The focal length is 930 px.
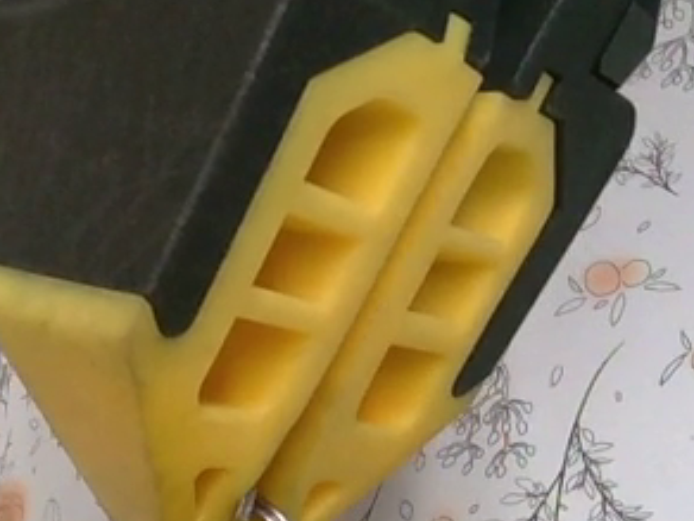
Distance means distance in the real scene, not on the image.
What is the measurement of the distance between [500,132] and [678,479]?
0.638ft

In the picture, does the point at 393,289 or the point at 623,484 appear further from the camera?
the point at 623,484

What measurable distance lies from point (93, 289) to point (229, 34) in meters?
0.026

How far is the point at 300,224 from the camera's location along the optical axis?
85mm

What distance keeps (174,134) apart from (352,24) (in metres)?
0.018

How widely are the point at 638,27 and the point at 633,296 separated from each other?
205mm

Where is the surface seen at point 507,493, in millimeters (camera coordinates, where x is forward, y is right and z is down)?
(281, 46, 68)

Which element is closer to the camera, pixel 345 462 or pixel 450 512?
pixel 345 462

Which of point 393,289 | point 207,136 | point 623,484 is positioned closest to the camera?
point 207,136

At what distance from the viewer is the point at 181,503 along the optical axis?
91mm

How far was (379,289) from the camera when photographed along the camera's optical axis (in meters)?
0.096

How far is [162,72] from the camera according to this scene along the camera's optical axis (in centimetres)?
8.1

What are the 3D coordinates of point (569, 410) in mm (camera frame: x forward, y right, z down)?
(286, 65, 44)

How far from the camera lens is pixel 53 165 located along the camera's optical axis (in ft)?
0.295

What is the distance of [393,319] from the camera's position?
0.324 feet

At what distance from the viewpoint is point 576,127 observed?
0.337 feet

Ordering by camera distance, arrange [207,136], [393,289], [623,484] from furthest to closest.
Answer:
[623,484], [393,289], [207,136]

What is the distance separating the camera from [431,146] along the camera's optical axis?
8.9 centimetres

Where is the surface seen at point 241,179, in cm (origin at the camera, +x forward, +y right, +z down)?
(7.7, -0.9, -0.7)

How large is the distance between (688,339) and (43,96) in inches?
9.13

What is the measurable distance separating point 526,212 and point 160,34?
0.045 metres

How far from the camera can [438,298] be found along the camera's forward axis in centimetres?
10.5

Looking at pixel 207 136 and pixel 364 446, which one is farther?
pixel 364 446
